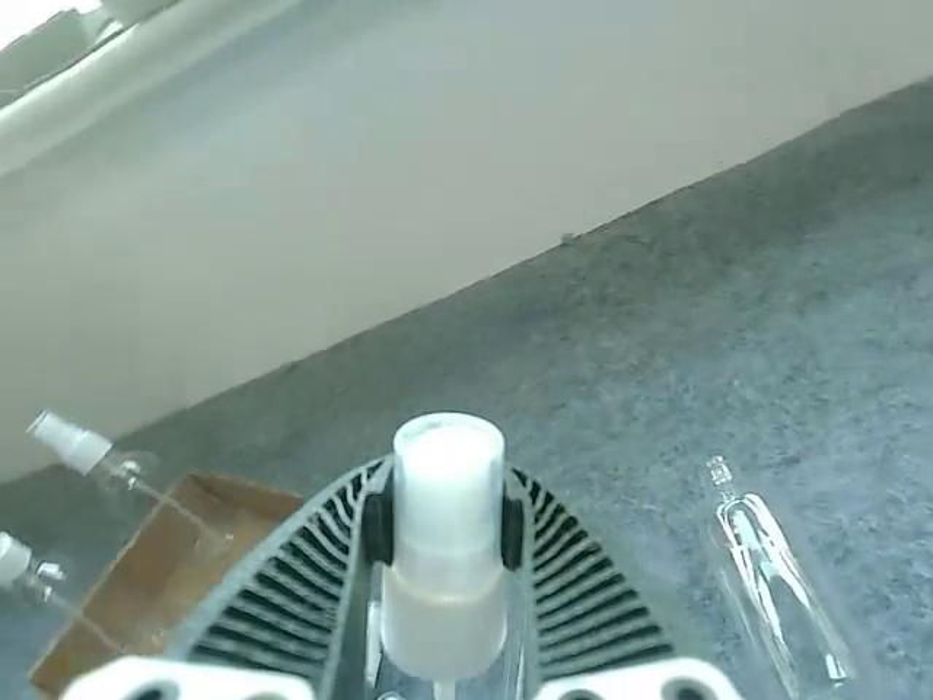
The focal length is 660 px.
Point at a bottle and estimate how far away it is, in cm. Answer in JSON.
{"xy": [792, 630], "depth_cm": 27.1}
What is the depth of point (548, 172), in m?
0.47
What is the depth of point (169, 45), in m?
0.36
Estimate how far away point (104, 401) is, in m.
0.59
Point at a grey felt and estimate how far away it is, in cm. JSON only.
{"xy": [747, 320], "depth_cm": 38.6}
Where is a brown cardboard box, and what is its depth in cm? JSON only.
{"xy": [164, 572], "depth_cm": 44.6}
